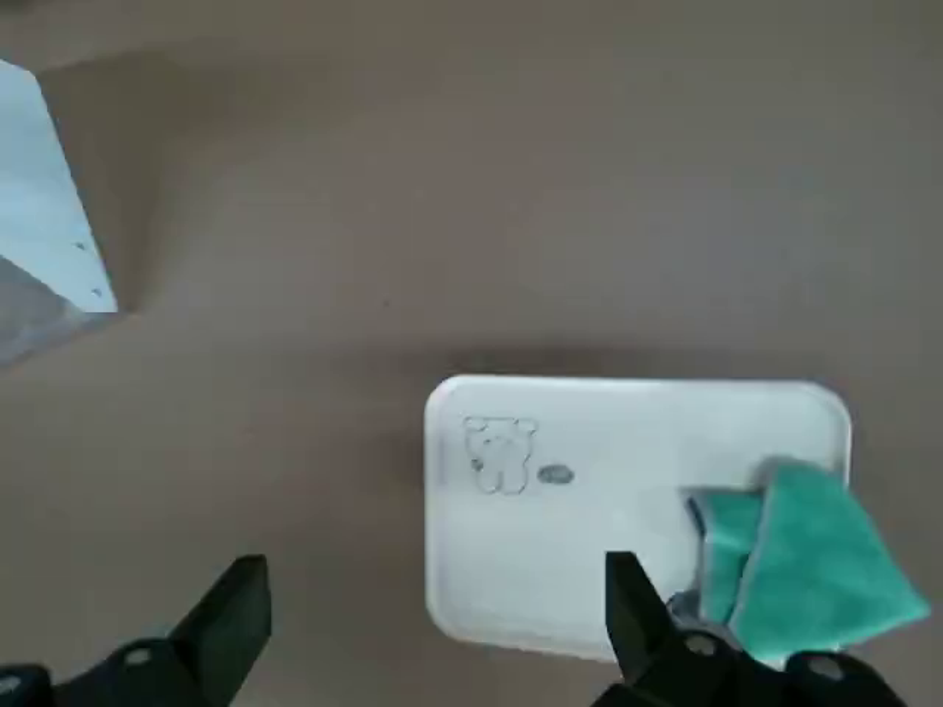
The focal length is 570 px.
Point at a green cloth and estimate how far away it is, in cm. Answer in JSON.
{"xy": [800, 575], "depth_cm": 37.9}
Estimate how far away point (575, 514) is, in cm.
44.9
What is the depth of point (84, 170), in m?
0.524
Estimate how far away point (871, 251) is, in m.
0.388
